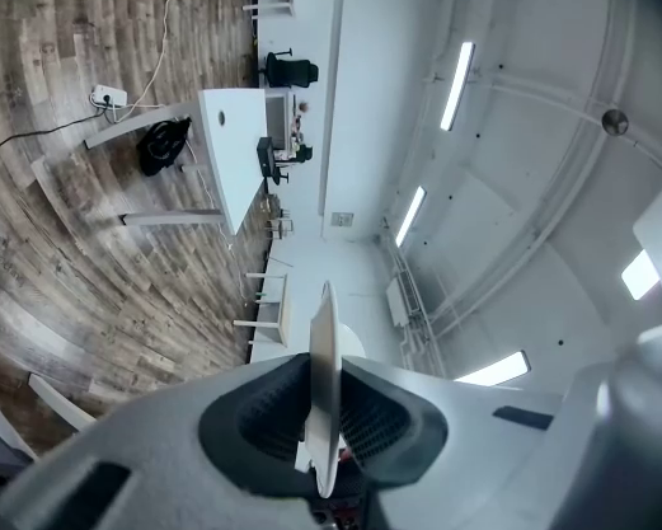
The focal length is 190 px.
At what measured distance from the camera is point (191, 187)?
1340mm

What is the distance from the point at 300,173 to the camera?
3.75m

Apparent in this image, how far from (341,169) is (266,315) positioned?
3.27 m

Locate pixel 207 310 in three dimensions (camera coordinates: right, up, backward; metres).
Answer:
(-1.277, -0.487, -1.742)

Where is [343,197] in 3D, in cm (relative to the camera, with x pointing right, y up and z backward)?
(29.5, 151.6, -415.6)

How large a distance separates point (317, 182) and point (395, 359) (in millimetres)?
3876

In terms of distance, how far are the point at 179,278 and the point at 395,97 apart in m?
4.07

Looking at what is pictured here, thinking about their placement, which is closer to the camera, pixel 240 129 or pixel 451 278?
pixel 240 129

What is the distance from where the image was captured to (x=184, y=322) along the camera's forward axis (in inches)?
52.48

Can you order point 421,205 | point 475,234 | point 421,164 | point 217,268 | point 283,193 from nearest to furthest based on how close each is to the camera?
point 217,268, point 475,234, point 421,205, point 421,164, point 283,193

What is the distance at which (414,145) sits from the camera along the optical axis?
9.782ft

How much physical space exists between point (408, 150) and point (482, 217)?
6.773 ft

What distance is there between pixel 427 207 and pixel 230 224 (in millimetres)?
3361

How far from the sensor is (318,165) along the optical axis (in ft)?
12.00

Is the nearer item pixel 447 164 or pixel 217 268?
pixel 217 268

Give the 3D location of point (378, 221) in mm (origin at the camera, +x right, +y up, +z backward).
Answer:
(1192, 1087, -4708)

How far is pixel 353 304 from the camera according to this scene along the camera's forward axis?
3888 millimetres

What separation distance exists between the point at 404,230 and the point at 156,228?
3274mm

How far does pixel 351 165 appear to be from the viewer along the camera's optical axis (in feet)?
11.81

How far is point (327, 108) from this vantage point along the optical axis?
284.7cm

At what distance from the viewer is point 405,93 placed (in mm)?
2538

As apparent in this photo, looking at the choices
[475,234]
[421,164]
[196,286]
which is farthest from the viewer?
[421,164]

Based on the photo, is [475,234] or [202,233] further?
[475,234]
